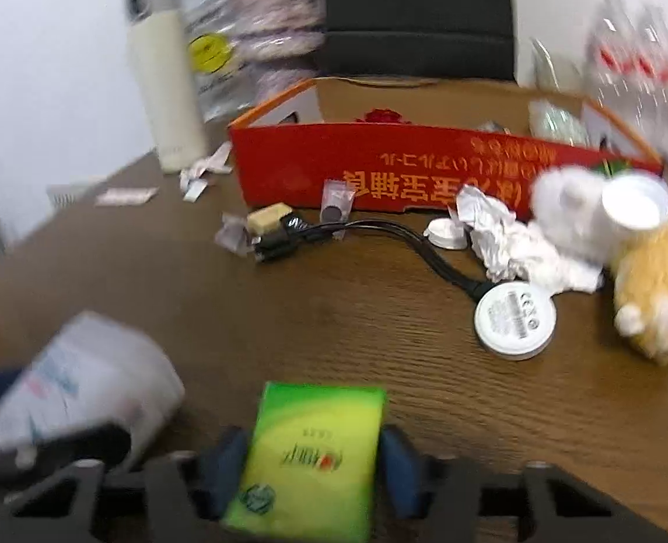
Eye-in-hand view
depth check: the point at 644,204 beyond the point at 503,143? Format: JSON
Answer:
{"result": false}
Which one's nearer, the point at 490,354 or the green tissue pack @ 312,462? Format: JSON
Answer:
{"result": "green tissue pack @ 312,462"}
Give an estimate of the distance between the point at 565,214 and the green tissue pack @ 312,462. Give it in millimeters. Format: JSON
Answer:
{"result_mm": 185}
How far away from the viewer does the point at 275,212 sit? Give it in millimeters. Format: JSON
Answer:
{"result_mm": 319}
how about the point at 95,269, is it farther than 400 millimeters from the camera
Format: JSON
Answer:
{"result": false}
